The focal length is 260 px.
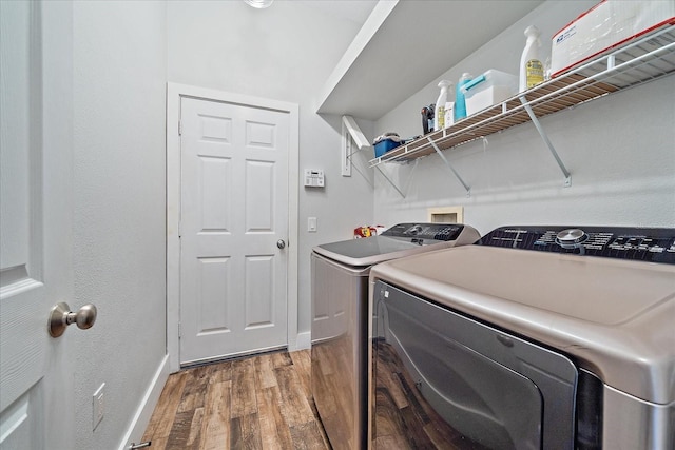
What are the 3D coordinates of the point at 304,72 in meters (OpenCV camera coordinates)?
(-0.30, -1.37, 2.37)

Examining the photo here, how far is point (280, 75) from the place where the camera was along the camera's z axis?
2287 mm

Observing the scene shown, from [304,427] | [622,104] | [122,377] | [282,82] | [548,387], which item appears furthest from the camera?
[282,82]

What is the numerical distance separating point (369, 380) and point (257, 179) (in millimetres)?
1759

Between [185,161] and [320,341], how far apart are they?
1664mm

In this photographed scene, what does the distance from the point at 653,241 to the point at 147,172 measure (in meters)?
2.22

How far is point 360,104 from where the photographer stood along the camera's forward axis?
2232mm

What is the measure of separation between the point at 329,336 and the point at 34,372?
3.19ft

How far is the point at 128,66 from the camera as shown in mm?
1309

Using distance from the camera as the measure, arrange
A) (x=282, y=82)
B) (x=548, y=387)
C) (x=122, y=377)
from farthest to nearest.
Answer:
(x=282, y=82) > (x=122, y=377) > (x=548, y=387)

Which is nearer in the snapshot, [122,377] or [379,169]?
[122,377]

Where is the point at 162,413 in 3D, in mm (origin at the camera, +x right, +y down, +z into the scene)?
(-1022, 1106, 1544)

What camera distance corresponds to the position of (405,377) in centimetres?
76

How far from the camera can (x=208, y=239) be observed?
2.09 meters

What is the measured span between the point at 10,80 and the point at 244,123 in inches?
73.2

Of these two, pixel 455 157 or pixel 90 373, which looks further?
pixel 455 157

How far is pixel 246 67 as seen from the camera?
7.18ft

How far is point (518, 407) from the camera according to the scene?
46 centimetres

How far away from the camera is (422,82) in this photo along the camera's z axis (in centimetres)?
184

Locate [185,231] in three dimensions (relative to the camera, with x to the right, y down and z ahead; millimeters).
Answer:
(-1175, 49, 2033)

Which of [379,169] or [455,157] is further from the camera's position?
[379,169]

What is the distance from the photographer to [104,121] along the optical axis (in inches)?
42.5

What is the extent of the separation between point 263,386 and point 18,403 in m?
1.57
